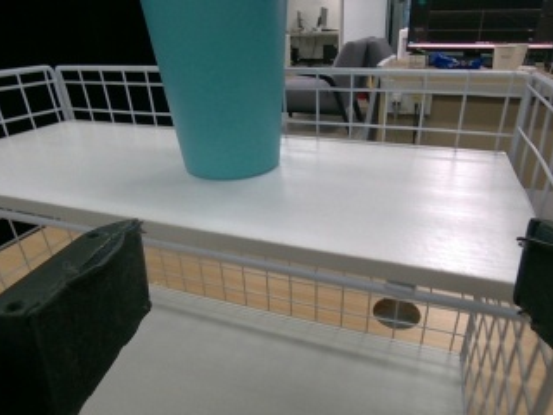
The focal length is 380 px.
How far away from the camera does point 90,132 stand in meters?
0.34

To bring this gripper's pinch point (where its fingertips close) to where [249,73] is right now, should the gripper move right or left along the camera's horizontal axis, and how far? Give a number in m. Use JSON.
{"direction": "left", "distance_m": 0.029}

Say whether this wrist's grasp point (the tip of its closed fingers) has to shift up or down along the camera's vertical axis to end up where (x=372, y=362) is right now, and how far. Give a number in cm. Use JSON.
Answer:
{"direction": "down", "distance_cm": 12.8}

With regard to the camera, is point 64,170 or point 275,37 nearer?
point 275,37

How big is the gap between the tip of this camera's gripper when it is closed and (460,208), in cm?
9.5

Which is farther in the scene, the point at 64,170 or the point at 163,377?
the point at 163,377

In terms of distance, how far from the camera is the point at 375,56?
10.155 ft

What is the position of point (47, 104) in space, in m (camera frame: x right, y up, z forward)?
(-0.756, 0.341, 1.282)

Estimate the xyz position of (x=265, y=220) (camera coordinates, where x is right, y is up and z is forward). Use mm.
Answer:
(-5, -6, 172)

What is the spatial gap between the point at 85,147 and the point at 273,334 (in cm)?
22.9

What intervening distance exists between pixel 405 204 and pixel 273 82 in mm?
95

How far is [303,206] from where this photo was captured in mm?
183

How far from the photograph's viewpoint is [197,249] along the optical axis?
0.563ft

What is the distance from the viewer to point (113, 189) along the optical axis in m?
0.22

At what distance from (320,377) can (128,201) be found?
8.51 inches

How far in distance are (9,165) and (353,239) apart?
0.808ft

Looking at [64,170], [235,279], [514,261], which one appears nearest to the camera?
[514,261]

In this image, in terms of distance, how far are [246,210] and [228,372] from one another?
202mm

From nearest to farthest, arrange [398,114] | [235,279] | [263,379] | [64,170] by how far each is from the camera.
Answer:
1. [64,170]
2. [263,379]
3. [235,279]
4. [398,114]

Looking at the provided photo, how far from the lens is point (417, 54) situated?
1.68m

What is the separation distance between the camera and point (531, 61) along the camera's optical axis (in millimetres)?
1538

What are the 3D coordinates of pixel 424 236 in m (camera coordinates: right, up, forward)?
(0.061, -0.012, 0.152)

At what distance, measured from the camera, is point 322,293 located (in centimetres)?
42.9

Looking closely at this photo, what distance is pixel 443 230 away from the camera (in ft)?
0.51

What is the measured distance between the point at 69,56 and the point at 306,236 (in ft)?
4.86

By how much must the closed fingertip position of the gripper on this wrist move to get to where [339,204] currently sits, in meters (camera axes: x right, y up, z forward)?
(0.016, 0.008, 0.071)

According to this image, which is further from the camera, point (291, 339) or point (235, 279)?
point (235, 279)
